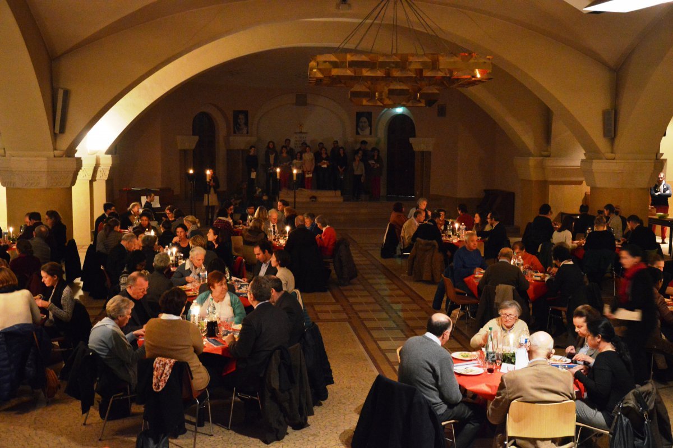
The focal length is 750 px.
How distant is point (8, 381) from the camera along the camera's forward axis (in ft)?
20.5

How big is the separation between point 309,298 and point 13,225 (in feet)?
16.7

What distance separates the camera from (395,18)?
11125mm

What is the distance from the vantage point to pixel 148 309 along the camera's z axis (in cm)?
676

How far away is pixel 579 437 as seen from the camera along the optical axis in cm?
544

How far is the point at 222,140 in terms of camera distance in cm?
2292

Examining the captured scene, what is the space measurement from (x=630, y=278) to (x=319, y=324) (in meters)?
4.27

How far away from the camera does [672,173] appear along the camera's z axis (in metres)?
18.8

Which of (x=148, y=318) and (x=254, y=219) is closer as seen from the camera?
(x=148, y=318)

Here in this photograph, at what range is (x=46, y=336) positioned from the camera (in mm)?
6555

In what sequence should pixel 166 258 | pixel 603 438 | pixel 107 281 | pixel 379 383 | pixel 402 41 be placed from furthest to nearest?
1. pixel 402 41
2. pixel 107 281
3. pixel 166 258
4. pixel 603 438
5. pixel 379 383

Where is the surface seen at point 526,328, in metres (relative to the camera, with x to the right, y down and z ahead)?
(1.55, 0.86, 6.11)

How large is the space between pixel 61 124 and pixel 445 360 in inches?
342

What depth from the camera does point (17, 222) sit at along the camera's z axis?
39.8ft

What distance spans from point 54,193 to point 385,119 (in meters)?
13.2

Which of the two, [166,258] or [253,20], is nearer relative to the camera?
[166,258]

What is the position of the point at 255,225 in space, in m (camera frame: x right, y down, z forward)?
(-1.24, 0.02, 11.41)

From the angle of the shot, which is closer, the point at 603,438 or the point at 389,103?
the point at 603,438

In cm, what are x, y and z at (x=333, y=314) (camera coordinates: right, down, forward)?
(-4, 122, 1009)

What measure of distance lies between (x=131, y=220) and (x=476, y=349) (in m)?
8.10

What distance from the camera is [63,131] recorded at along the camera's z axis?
1178 centimetres

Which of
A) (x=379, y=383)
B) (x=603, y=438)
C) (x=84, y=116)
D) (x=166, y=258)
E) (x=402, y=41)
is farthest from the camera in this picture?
(x=402, y=41)

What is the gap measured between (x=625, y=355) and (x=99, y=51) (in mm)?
9390
